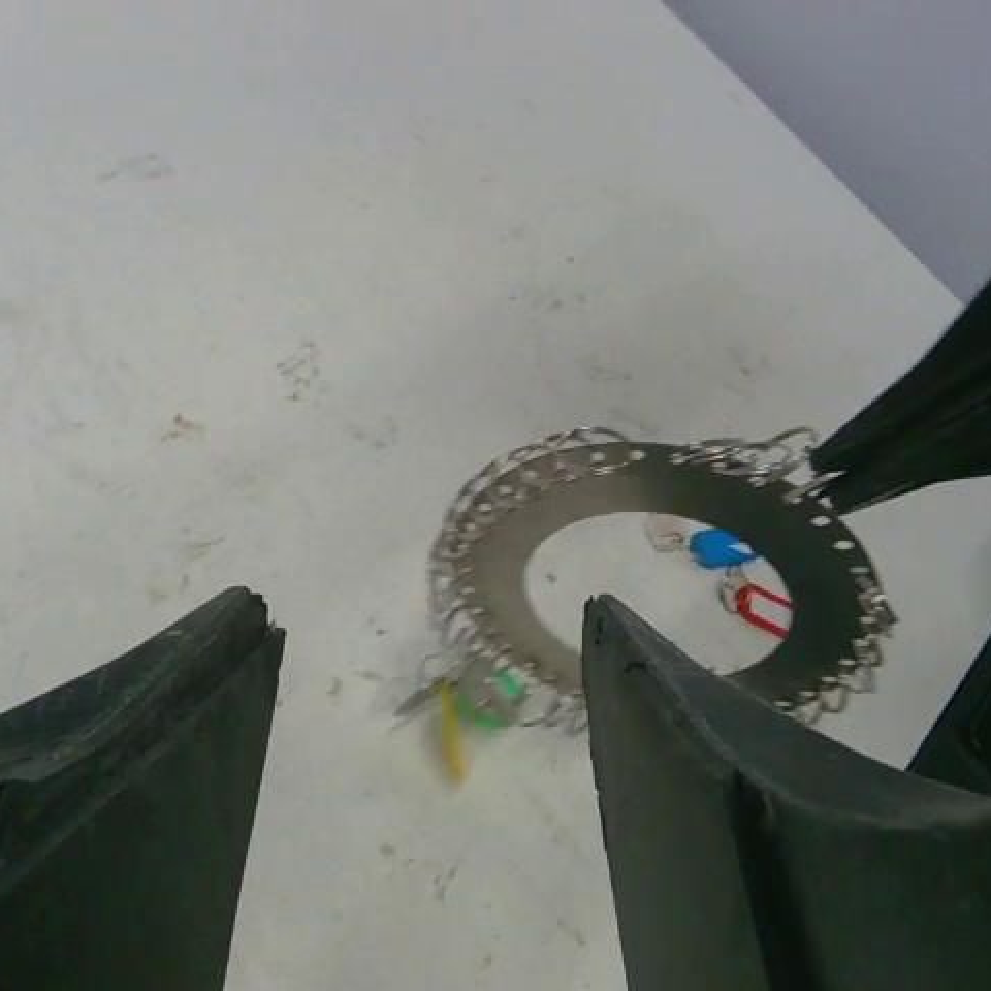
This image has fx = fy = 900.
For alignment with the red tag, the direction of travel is right.
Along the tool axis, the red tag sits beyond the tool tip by 189 millimeters.
